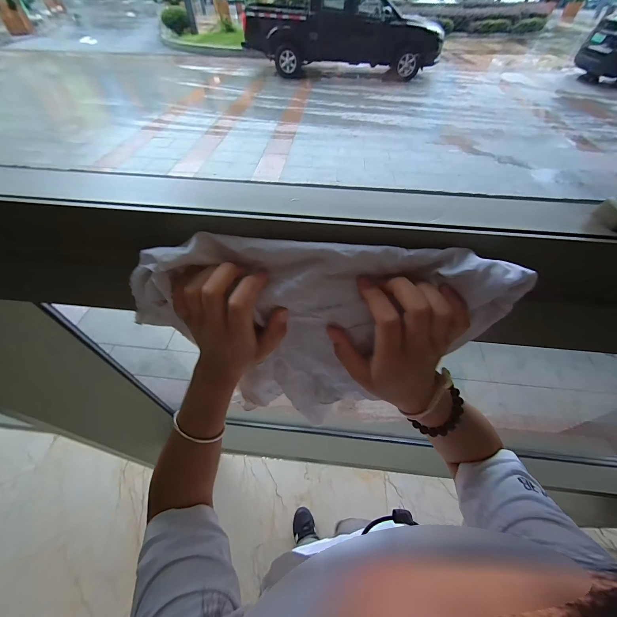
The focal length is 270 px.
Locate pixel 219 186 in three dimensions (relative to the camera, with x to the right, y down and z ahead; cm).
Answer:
(-8.0, -10.9, 24.2)

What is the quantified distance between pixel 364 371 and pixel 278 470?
4.666ft

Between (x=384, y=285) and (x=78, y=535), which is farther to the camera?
(x=78, y=535)

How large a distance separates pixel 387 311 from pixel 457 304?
0.191ft

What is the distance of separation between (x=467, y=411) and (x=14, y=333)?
79.8 centimetres

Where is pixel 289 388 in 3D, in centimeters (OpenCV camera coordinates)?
(-2.3, 9.7, 33.0)

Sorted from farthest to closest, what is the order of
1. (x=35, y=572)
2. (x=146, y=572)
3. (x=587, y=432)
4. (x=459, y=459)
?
1. (x=35, y=572)
2. (x=587, y=432)
3. (x=459, y=459)
4. (x=146, y=572)

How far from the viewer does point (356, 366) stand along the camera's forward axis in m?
0.244

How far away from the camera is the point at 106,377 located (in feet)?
2.545

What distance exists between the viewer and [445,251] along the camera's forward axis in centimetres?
20.8

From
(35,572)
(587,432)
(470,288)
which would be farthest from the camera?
(35,572)

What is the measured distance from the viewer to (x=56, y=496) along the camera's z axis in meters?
1.402

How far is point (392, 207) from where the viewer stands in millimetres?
218

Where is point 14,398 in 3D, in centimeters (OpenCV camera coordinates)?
(-57.3, 17.4, 52.5)

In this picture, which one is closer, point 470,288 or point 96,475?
point 470,288

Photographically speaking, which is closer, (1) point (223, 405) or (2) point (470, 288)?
(2) point (470, 288)

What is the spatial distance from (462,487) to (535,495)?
70 millimetres

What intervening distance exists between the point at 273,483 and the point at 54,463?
1200 mm

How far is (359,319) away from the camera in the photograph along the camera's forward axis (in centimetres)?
23.7

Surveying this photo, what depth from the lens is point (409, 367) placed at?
0.734ft

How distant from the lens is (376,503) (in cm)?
132.1

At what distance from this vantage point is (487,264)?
190mm

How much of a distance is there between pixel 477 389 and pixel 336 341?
214.3 cm
